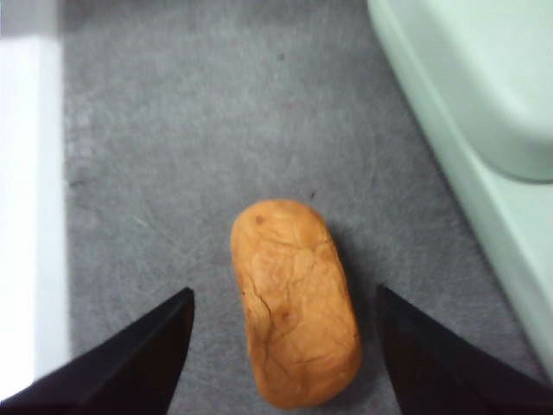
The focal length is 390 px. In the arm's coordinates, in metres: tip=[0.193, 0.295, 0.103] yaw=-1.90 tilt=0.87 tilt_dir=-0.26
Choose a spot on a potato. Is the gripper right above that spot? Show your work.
Potato: pixel (304, 346)
Going straight down, the gripper lands at: (292, 322)
Offset right in the image ≈ 0.005 m
Offset up in the image ≈ -0.009 m
Image right, in the arm's axes = (cos(yaw), sin(yaw)) = (cos(-1.90), sin(-1.90)) = (-0.323, -0.946)
Image up, in the arm's axes = (-sin(yaw), cos(yaw)) = (0.946, -0.323)
Move = offset right · image right + offset up · image up = 0.005 · (-0.323, -0.946) + (-0.009) · (0.946, -0.323) = (-0.010, -0.002) m
Goal = tip + move = (0.193, 0.295) + (-0.010, -0.002) = (0.183, 0.293) m
Distance to move = √((-0.010)² + (-0.002)²) = 0.010 m
Lined up (within 0.02 m)? 0.010 < 0.02, so yes
